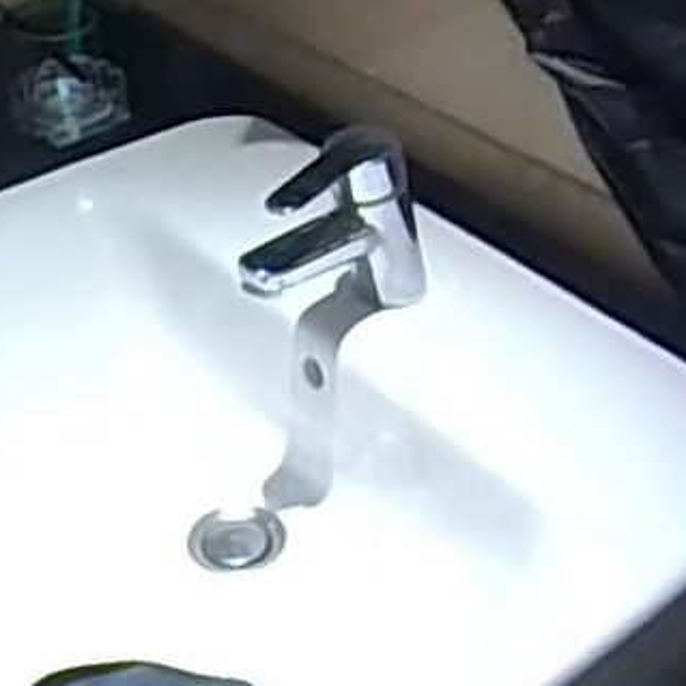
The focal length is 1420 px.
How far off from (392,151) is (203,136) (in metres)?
0.304

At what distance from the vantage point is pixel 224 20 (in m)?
1.160

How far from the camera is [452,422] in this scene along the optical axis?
90.0cm

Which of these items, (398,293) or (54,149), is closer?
(398,293)

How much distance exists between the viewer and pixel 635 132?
75.7cm

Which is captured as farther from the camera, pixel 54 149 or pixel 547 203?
pixel 54 149

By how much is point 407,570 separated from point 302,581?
0.230ft

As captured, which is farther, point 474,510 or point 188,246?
point 188,246

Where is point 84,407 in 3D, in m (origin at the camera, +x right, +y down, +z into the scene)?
(-0.178, 0.044, 0.983)

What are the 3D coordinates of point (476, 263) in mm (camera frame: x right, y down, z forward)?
(85, -51, 904)

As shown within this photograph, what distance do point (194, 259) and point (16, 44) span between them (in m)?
0.390

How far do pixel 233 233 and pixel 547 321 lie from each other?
240 mm

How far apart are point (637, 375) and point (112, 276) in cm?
37.7

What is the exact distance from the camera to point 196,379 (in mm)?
980

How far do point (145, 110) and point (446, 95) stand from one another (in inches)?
16.38

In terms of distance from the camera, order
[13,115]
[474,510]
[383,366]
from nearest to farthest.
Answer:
[474,510], [383,366], [13,115]

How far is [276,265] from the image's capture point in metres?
0.833

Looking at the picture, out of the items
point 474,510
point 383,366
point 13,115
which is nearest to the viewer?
point 474,510

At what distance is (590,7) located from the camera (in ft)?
2.433

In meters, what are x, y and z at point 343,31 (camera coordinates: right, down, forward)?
(0.000, -0.234, 1.052)

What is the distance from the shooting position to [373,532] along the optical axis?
897 millimetres

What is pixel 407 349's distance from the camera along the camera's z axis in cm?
93.0

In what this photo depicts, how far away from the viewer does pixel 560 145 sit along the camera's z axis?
885 mm
